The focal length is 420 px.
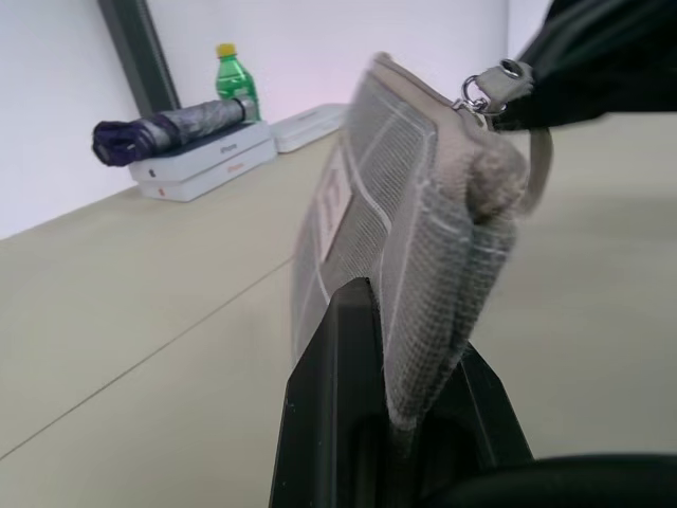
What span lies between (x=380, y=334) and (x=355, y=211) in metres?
0.057

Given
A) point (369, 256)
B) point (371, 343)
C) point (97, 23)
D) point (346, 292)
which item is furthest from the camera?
point (97, 23)

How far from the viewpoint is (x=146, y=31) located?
0.785 meters

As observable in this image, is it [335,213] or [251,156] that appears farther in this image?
[251,156]

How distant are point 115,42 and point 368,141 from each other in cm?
88.8

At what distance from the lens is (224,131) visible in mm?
582

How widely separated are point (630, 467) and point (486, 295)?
25mm

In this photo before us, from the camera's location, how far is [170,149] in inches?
20.81

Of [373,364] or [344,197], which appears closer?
[373,364]

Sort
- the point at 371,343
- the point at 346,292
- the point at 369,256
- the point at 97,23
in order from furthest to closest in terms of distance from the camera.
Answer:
1. the point at 97,23
2. the point at 369,256
3. the point at 346,292
4. the point at 371,343

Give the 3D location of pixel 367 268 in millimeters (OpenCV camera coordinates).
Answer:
(8, 3, 111)

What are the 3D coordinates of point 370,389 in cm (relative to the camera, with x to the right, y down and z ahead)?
(0.5, 1.9, 6.0)

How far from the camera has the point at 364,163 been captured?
0.115 m

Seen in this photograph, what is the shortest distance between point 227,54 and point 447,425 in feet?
2.267

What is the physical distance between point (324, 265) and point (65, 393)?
0.672 feet

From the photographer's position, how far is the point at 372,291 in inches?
3.53

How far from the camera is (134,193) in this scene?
58.9 centimetres

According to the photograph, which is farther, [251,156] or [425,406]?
[251,156]

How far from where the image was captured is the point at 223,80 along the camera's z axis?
2.102 feet

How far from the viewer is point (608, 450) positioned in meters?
0.155

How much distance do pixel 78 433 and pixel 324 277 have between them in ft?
0.569

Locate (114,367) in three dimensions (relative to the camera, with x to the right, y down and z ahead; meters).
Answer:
(-0.138, 0.070, 0.260)

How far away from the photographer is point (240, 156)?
572mm
